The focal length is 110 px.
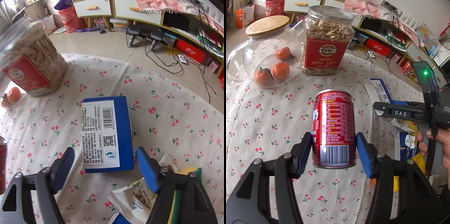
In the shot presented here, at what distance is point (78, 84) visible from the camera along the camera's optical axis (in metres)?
0.173

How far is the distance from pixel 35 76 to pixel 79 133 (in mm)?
114

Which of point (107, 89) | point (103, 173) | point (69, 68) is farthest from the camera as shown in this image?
point (69, 68)

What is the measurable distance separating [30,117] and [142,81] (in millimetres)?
214

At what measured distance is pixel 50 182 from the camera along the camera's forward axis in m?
0.054

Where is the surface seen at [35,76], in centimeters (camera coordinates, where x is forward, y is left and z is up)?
(12.8, 11.8, 5.8)

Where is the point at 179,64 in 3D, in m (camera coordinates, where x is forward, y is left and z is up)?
(0.603, -0.488, 0.353)

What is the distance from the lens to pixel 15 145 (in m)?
0.140

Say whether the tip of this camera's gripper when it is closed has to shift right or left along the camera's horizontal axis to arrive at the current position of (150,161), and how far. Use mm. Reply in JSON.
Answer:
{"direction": "right", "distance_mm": 41}

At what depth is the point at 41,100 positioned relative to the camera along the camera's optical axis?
0.170 meters

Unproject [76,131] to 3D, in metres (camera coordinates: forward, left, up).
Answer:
(0.142, 0.050, -0.027)

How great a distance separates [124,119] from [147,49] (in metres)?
0.771

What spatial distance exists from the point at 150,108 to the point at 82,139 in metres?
0.103

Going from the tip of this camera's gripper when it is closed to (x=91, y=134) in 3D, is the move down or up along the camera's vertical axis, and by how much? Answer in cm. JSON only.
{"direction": "up", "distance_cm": 2.3}

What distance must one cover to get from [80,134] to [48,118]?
6.8 centimetres

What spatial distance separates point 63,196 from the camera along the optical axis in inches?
4.16

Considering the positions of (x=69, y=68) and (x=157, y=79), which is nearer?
(x=157, y=79)

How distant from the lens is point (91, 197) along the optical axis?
109 millimetres

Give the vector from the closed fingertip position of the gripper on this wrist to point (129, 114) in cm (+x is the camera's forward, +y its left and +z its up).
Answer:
(2.3, -3.2, 4.4)

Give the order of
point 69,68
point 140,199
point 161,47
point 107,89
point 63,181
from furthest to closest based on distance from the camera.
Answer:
1. point 161,47
2. point 69,68
3. point 107,89
4. point 140,199
5. point 63,181

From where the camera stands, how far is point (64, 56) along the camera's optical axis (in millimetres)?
211

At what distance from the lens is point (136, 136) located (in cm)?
13.8

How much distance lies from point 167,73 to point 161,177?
2.165ft

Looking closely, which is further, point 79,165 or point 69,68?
point 69,68

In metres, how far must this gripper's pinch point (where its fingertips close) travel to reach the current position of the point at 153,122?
0.075

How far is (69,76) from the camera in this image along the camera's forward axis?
0.602 ft

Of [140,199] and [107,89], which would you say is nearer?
[140,199]
